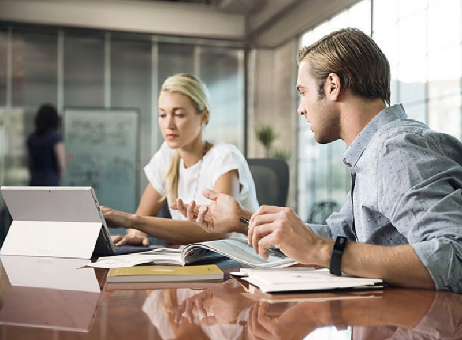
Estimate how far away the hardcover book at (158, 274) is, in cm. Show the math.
Opposite edges: (107, 274), (223, 273)
Physical span ~ 22.8 cm
Span in pixels = sqrt((223 - 107)**2 + (274 - 273)**2) = 116 px
Focal length ~ 550 px
Depth = focal length * physical span / span in pixels = 550 * 22.8 / 116 = 108.1 cm
